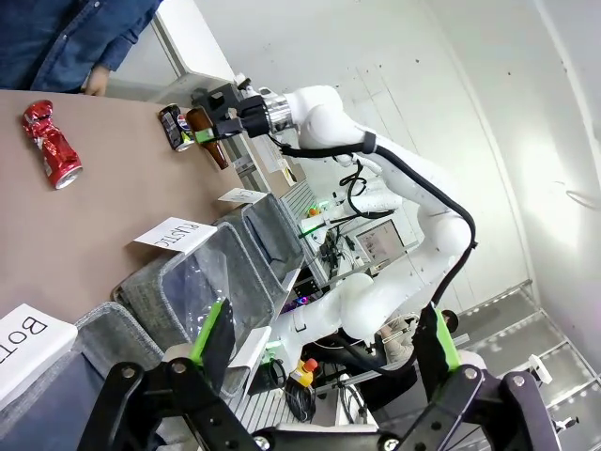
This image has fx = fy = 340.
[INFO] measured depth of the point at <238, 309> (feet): 2.3
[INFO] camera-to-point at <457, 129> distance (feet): 10.5
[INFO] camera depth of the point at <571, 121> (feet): 6.1
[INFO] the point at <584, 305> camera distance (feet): 8.0
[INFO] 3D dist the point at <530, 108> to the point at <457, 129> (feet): 3.1
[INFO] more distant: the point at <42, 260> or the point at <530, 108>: point at <530, 108>
